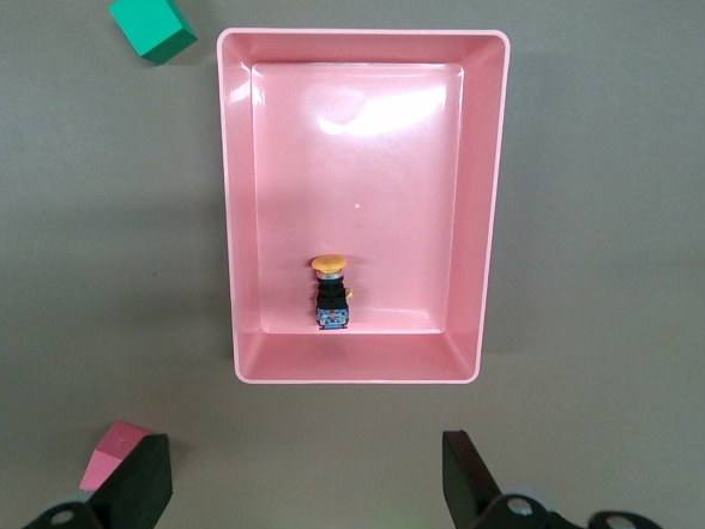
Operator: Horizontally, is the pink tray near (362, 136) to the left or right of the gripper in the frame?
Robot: right
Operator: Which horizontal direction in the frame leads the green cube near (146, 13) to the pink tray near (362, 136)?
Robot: right
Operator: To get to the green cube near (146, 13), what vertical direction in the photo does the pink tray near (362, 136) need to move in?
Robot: up
